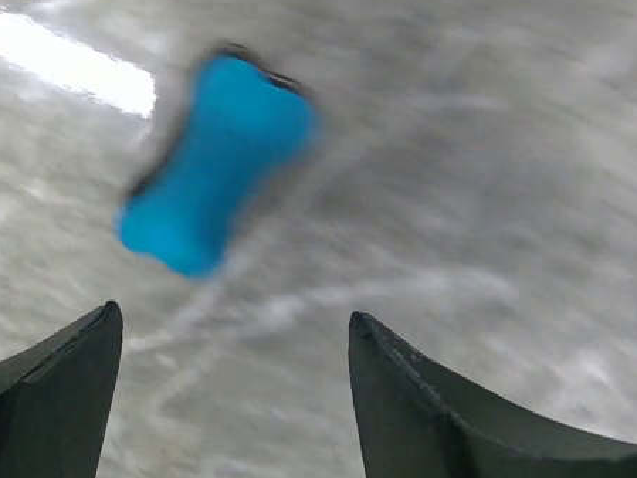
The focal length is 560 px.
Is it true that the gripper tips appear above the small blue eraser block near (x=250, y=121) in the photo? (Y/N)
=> N
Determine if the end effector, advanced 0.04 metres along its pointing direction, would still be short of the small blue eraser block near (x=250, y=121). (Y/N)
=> Y
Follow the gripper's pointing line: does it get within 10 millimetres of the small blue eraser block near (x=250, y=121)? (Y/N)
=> N
